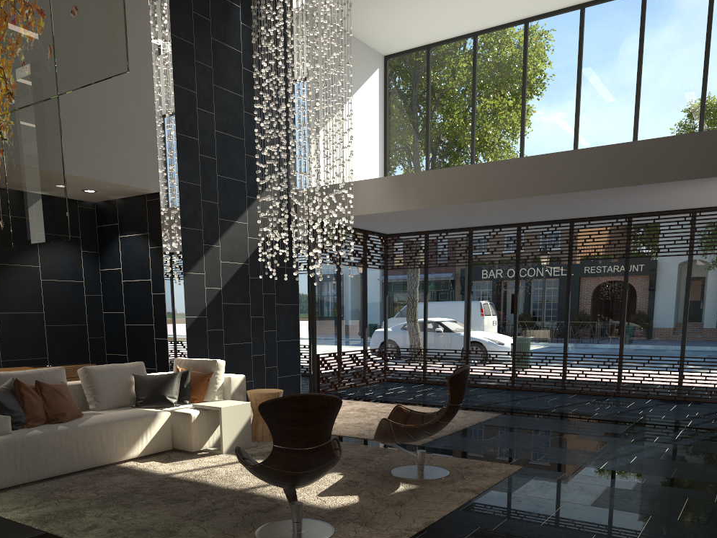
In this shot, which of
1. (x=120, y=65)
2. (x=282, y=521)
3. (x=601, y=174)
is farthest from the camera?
(x=601, y=174)

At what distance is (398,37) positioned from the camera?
1176cm

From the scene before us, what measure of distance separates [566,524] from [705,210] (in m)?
7.11

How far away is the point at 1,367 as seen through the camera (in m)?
7.34

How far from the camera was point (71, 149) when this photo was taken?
704 cm

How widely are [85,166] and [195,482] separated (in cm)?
399

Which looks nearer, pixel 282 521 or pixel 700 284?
pixel 282 521

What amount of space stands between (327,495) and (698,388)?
281 inches

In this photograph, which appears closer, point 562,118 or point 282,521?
point 282,521

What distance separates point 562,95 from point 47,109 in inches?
365

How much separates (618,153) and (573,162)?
0.52 metres

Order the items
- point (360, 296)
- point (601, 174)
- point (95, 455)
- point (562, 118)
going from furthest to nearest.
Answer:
point (360, 296) → point (562, 118) → point (601, 174) → point (95, 455)

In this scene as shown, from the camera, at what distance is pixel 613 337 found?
986cm

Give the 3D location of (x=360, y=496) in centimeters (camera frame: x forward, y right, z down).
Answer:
(434, 2, 164)

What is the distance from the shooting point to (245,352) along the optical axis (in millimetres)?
8955

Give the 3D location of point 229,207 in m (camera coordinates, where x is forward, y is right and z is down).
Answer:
(8.92, -1.76, -0.81)

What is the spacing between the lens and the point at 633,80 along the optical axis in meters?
10.1

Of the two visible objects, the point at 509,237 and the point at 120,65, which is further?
the point at 509,237

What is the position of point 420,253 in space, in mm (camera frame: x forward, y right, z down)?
(11872, 1145, -263)

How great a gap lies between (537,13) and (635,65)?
1.80 metres

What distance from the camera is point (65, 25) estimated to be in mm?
2722

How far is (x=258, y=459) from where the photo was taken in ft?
18.1

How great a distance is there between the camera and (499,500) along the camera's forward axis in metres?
4.24
